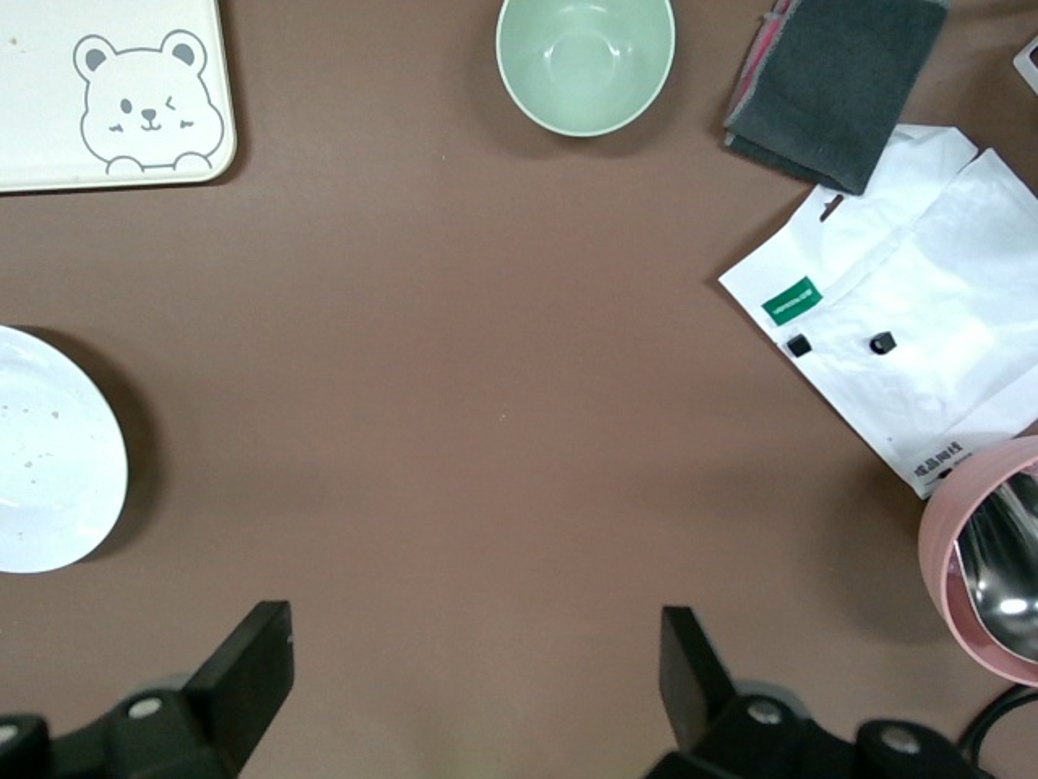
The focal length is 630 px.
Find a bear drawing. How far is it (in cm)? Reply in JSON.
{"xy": [150, 117], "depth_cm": 49.1}
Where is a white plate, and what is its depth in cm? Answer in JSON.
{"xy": [62, 453], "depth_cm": 55.6}
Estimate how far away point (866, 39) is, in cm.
44.7
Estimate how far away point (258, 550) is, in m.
0.580
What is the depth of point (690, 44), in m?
0.466
